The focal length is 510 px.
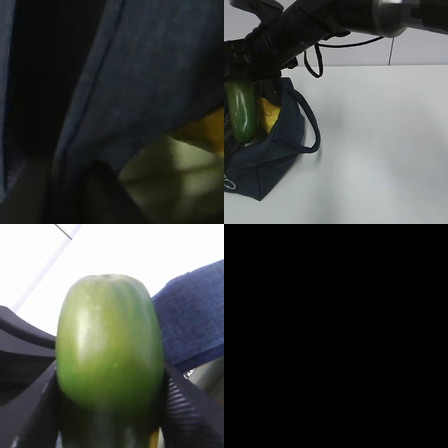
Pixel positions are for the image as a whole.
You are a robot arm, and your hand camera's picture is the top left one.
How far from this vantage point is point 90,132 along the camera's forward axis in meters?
0.111

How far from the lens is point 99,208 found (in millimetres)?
98

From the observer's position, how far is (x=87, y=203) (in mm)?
106

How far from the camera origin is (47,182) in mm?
107

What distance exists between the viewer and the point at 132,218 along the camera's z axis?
0.094m

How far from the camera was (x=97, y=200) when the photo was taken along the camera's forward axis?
0.332 ft

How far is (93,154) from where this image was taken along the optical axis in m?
0.112

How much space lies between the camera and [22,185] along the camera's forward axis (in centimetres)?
10.3

